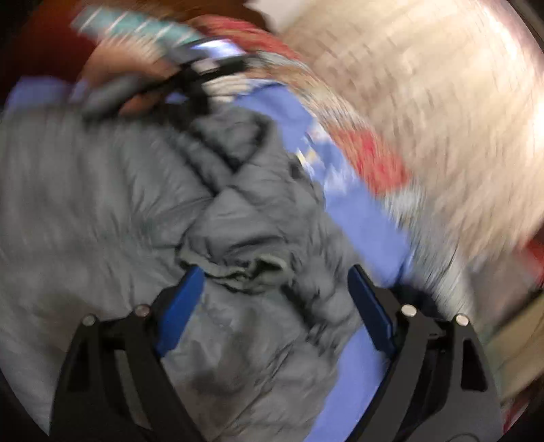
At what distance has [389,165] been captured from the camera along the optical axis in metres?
0.537

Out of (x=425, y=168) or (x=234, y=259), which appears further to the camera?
(x=425, y=168)

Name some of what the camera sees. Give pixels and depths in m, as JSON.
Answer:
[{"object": "pale curtain", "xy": [425, 102], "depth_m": 0.826}]

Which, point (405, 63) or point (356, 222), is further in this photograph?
point (405, 63)

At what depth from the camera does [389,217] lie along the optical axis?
44.2 cm

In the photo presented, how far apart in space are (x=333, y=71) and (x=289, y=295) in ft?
4.397

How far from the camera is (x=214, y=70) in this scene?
0.167 metres

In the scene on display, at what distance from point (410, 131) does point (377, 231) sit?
89.6 centimetres

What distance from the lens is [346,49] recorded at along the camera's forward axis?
0.946 metres

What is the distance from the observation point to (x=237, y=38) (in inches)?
22.78

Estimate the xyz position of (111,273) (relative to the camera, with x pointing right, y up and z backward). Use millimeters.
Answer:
(-126, -45, -120)

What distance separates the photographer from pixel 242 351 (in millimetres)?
150

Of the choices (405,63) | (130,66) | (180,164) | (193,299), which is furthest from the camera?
(405,63)

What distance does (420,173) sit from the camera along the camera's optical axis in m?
0.963

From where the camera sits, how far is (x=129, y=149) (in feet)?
0.629

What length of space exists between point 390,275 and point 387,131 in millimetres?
953

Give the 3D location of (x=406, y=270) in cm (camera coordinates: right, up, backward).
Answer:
(30.0, -12.4, -39.5)

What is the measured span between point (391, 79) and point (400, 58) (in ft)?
0.571
